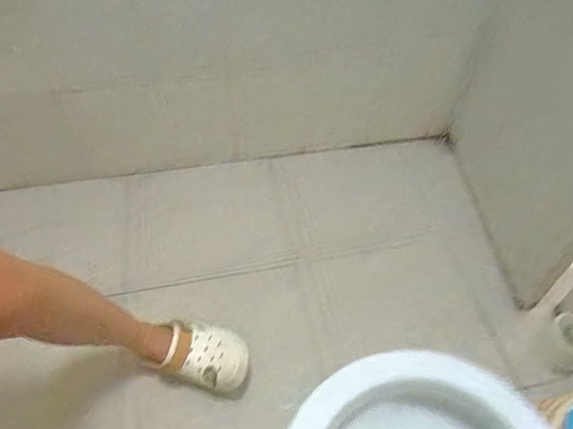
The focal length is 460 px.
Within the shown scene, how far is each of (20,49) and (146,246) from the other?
0.541 meters

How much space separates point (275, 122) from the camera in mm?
1262

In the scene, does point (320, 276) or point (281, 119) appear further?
point (281, 119)

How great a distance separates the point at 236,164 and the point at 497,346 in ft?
2.761

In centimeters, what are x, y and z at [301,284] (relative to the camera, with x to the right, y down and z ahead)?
(3.8, 16.8, 110.6)

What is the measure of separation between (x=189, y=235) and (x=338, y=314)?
487 mm

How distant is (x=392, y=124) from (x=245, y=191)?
46.6 cm

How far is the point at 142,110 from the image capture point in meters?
1.214

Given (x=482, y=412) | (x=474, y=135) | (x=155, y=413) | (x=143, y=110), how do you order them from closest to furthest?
1. (x=482, y=412)
2. (x=155, y=413)
3. (x=474, y=135)
4. (x=143, y=110)

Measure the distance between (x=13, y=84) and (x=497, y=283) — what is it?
124.2 centimetres

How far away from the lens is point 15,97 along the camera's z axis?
1142 mm

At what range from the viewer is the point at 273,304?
3.607 feet

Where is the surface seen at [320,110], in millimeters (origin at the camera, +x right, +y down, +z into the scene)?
(93, -286, 1258)

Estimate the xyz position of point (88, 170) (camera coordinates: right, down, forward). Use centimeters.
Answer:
(-54.0, -12.2, 130.8)

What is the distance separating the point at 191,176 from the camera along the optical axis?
4.408 ft

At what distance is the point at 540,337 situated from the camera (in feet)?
3.284

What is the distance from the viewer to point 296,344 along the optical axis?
3.455 feet

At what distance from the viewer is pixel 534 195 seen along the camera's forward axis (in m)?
1.000

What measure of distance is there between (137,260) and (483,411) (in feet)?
3.118

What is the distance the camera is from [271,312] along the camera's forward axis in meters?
1.092

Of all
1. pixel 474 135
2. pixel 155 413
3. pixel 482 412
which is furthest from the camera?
pixel 474 135

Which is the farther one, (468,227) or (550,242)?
(468,227)

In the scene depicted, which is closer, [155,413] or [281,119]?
[155,413]
